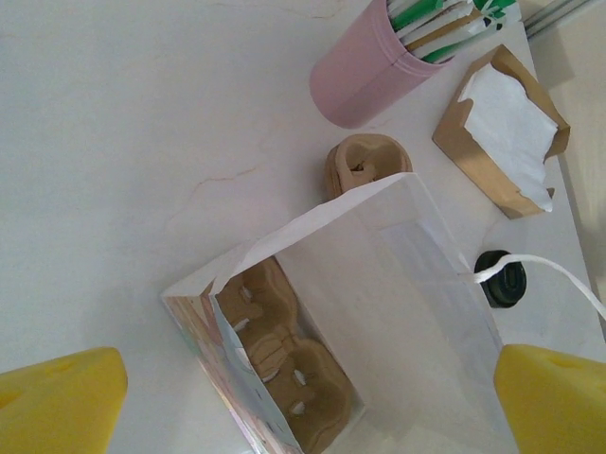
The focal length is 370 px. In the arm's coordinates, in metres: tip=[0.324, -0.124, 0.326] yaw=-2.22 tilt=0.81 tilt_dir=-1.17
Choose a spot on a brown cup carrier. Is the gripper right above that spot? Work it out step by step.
Brown cup carrier: pixel (365, 158)
Spot straight below the gripper: (165, 327)
Gap right in the image ≈ 0.208 m
Gap up in the image ≈ 0.193 m
Image right, in the arm's axes = (cos(yaw), sin(yaw)) = (cos(-2.22), sin(-2.22)) = (-0.605, -0.797)
Image up, in the arm's axes = (-sin(yaw), cos(yaw)) = (0.797, -0.605)
Move = gap right × image right + gap up × image up = 0.208 × (-0.605, -0.797) + 0.193 × (0.797, -0.605) = (0.028, -0.283) m
New position = tip + move = (0.324, -0.124) + (0.028, -0.283) = (0.352, -0.407) m
Distance to move = √(0.028² + (-0.283)²) = 0.284 m
Lined up (within 0.02 m)? 0.284 ≥ 0.02, so no
